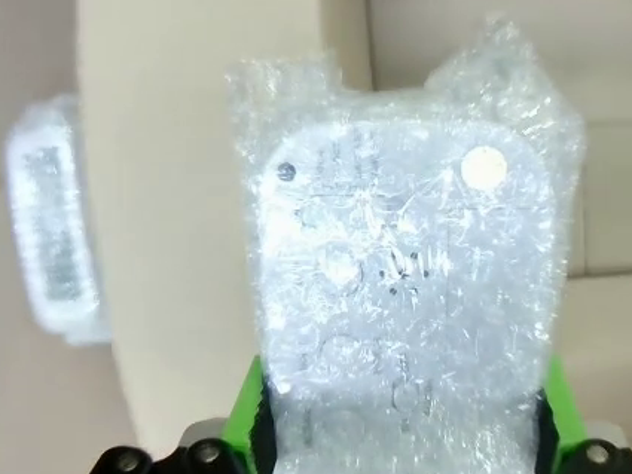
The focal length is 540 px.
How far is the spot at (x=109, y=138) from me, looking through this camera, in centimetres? 24.1 cm
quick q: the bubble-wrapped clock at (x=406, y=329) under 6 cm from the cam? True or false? false
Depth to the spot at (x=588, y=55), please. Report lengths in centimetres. 27.7 cm
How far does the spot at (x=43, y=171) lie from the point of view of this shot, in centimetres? 34.6 cm
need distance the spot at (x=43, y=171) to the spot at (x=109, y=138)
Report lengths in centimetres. 14.1 cm
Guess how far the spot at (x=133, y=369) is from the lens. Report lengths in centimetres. 26.2 cm
